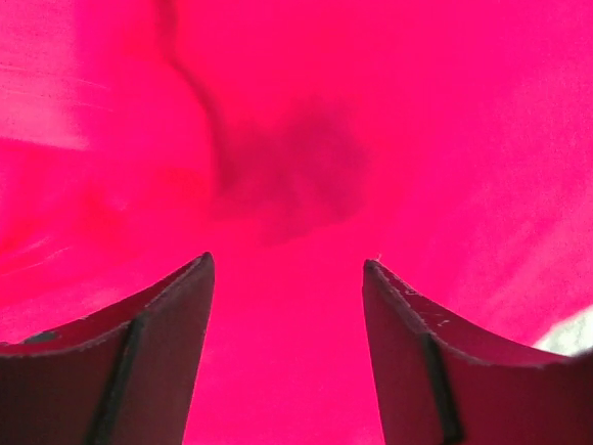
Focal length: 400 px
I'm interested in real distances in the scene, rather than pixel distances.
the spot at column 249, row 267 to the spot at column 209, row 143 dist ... 0.062 m
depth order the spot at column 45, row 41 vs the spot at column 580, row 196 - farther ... the spot at column 580, row 196
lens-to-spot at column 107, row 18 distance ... 0.147 m
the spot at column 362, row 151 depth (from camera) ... 0.190 m
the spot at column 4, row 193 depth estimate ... 0.159 m
